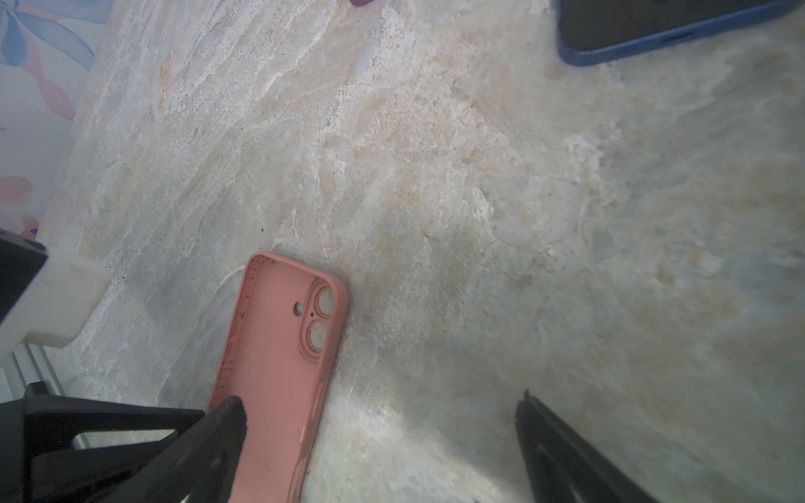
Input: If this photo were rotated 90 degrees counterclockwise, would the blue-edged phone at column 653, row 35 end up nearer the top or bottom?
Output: top
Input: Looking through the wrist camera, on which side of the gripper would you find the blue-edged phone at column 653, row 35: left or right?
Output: right
